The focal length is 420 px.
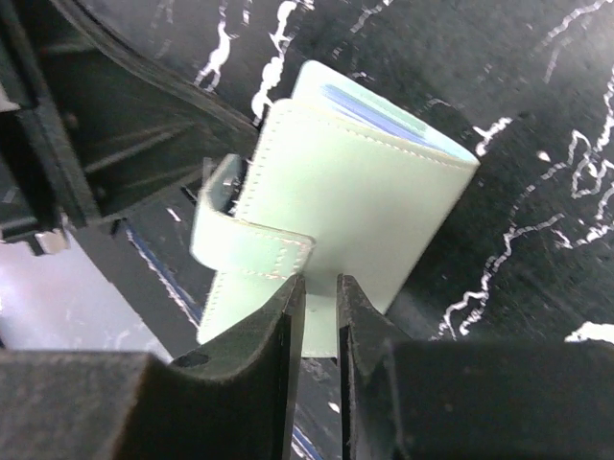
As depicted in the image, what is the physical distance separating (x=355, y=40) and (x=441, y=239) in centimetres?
8.6

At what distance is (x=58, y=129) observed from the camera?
0.135m

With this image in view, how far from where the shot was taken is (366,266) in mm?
155

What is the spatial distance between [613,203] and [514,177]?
3.2cm

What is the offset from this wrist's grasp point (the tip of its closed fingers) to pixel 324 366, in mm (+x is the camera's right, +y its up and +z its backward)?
(6, -55, -77)

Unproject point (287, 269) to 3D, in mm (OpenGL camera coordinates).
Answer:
(-7, -14, -147)

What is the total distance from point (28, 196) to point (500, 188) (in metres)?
0.157

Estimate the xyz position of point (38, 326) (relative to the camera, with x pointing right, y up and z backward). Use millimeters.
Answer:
(-279, -101, -454)

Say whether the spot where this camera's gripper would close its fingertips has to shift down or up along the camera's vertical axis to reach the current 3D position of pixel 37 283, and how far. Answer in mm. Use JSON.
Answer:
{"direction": "down", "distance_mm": 33}

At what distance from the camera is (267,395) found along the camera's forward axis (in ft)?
0.242

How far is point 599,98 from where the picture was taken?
122mm

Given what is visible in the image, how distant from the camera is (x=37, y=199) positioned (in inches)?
5.51

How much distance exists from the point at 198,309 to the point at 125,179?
0.129 metres

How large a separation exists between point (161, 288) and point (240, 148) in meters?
0.145

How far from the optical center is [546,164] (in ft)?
0.443

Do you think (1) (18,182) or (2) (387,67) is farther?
(2) (387,67)

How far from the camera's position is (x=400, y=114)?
0.159m

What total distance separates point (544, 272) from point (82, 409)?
0.500 feet

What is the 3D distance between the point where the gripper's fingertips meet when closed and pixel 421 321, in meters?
0.059

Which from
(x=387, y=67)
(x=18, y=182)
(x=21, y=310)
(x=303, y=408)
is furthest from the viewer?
(x=21, y=310)

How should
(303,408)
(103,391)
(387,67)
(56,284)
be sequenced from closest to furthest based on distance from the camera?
(103,391) → (387,67) → (303,408) → (56,284)

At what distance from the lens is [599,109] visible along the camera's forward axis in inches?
4.82

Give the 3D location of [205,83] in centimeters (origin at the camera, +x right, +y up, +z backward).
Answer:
(-5.1, 7.5, -21.8)

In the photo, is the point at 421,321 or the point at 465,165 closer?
the point at 465,165

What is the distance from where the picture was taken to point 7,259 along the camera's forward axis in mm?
453

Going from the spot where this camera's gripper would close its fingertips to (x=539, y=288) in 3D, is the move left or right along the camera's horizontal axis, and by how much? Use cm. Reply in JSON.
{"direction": "right", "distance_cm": 8.2}
